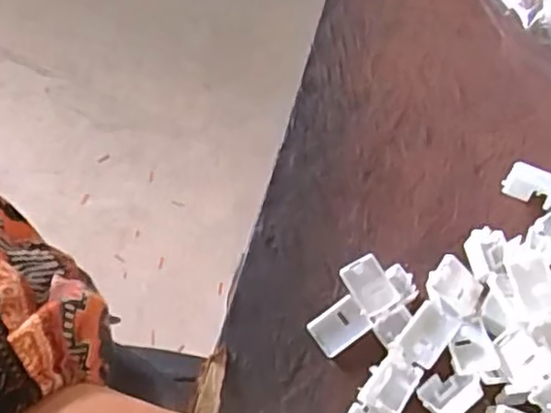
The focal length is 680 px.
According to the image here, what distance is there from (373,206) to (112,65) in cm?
107.9

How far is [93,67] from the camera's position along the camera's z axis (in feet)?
4.385

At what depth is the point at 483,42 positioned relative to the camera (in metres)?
0.408

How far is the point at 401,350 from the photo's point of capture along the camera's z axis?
12.56 inches

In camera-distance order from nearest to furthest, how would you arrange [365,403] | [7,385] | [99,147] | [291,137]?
[7,385] → [365,403] → [291,137] → [99,147]

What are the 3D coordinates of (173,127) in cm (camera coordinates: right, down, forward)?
(-18.6, -14.4, 125.2)

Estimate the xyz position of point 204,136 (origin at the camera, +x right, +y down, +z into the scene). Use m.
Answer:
(-0.135, -0.133, 1.297)

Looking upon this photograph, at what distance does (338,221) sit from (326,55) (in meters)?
0.111

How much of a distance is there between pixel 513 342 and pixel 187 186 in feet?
3.086

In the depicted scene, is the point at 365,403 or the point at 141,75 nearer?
the point at 365,403

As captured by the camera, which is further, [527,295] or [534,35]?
[534,35]

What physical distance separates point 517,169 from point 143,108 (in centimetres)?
102.3

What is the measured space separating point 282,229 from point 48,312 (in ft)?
0.475

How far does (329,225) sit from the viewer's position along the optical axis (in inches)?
14.29

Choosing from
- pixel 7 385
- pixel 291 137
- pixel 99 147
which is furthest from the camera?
pixel 99 147

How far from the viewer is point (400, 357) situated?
0.319 m

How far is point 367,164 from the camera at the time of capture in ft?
1.221

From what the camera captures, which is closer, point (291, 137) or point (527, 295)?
point (527, 295)

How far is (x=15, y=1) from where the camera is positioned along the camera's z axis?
4.513 ft

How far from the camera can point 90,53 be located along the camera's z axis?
134.2 centimetres

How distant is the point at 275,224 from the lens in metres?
0.363

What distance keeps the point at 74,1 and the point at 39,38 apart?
4.72 inches

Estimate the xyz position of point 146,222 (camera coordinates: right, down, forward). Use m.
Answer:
(-0.223, 0.028, 1.196)
